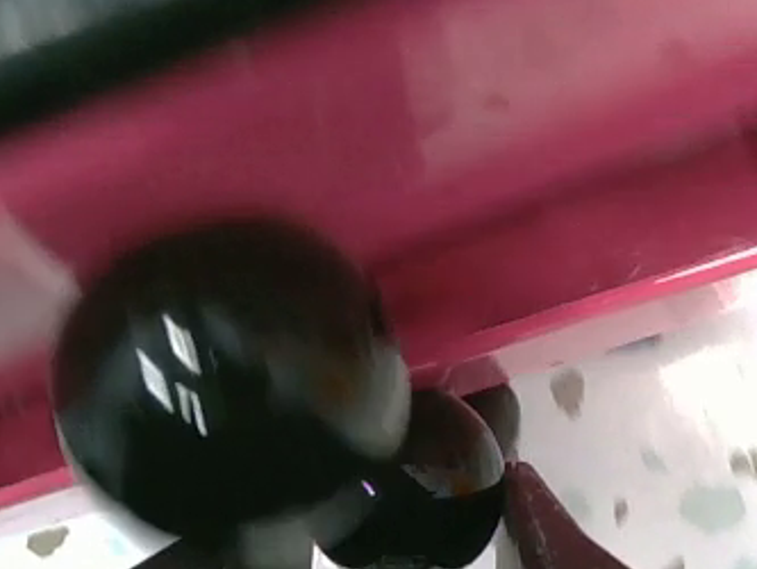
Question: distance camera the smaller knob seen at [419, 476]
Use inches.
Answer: 4.9

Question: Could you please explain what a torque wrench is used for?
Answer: A torque wrench is used to tighten a nut or bolt to a specific torque.

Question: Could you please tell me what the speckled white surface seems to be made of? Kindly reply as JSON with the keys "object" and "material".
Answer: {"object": "speckled white surface", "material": "terrazzo or a terrazzo-look material"}

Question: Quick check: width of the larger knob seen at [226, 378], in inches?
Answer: 1.2

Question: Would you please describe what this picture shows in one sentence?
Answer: A blurry close-up shows glossy, dark rounded objects in front of a shiny pinkish-red surface, with a white speckled surface below.

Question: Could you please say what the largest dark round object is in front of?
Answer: The shiny pinkish-red surface.

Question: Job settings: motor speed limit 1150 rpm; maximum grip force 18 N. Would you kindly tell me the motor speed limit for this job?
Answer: 1150 rpm

